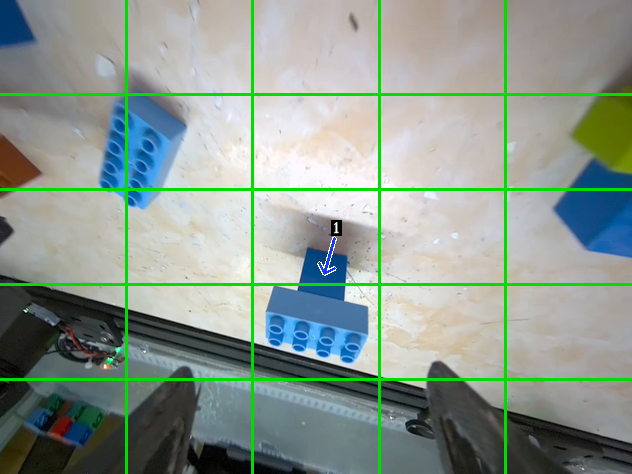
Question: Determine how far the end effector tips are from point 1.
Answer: Approx. 9.8 cm

